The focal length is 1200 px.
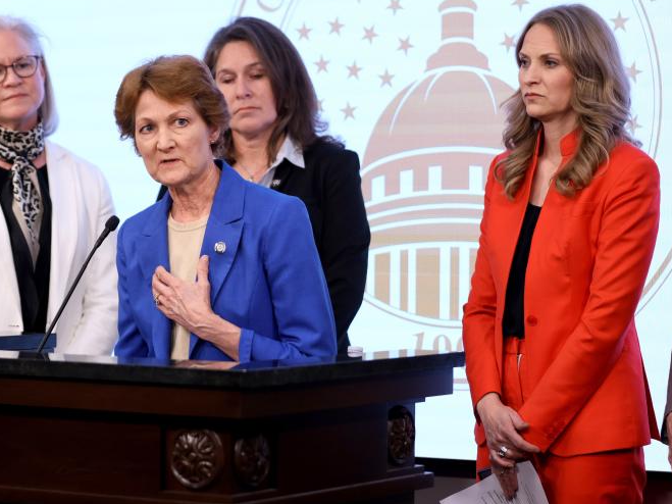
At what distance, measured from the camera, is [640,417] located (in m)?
2.50

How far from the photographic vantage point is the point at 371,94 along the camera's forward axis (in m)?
3.95

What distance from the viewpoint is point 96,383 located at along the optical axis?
2033 millimetres

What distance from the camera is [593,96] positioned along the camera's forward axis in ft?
8.48

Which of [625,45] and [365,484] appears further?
[625,45]

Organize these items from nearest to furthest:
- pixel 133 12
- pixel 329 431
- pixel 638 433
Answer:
pixel 329 431
pixel 638 433
pixel 133 12

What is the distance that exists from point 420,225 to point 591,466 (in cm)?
154

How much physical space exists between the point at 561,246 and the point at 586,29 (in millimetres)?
483

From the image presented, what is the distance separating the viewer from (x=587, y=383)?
8.08 feet

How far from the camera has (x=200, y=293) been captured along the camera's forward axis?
2.42 metres

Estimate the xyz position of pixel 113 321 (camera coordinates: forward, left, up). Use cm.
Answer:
(345, 63, -20)

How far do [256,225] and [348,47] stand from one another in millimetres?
1658

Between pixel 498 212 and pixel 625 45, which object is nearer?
pixel 498 212

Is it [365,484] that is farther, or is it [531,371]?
[531,371]

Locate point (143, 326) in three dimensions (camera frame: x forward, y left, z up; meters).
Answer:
(2.55, 0.41, -0.16)

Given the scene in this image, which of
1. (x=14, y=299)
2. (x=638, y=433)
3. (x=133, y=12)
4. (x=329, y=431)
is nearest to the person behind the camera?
(x=329, y=431)

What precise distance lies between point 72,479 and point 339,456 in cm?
46

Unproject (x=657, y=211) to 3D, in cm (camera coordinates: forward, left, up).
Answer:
(256, -69, 9)

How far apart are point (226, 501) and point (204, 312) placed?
55 cm

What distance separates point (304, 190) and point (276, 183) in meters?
0.08

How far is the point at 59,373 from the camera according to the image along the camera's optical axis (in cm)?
206

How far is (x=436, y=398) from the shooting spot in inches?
152

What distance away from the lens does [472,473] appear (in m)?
3.83
